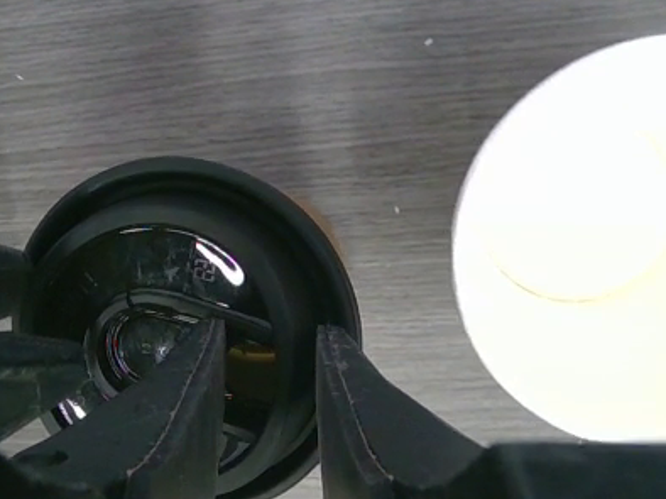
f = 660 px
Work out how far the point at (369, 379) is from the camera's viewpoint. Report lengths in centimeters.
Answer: It's about 10.8cm away.
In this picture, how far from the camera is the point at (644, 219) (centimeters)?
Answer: The camera is 22.8cm from the point at (644, 219).
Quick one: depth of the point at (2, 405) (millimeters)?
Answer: Looks like 125mm.
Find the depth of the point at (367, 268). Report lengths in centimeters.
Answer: I'd say 24.4cm.
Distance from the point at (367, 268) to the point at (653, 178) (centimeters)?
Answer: Just about 9.9cm.
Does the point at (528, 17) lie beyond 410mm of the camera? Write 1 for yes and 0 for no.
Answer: 0
